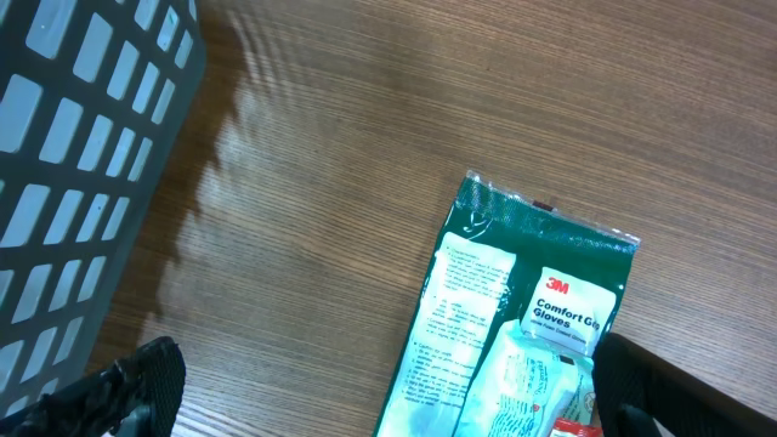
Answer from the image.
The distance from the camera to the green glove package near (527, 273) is 10.7 in.
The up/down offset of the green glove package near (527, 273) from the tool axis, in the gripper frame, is 3.2 in down.
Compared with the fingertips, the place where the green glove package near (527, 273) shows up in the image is higher.
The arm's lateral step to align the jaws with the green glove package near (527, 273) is 3.8 in to the right.
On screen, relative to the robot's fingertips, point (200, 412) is lower.
